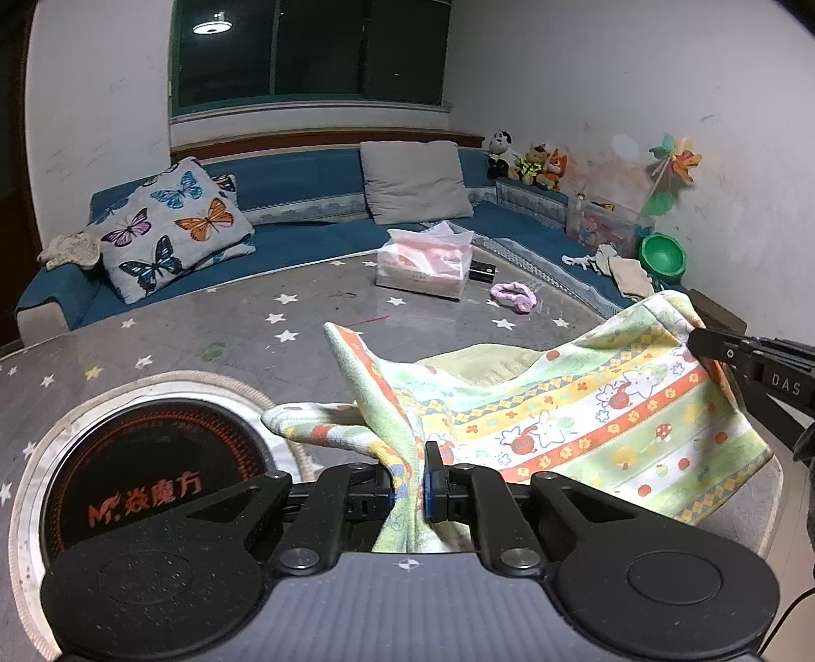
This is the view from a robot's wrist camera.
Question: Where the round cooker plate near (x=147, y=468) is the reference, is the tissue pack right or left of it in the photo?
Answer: Right

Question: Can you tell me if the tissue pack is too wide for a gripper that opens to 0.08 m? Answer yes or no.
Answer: Yes

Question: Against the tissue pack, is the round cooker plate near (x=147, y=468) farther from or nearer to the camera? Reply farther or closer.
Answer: Closer

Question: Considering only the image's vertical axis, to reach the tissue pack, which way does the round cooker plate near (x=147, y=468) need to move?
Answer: Up

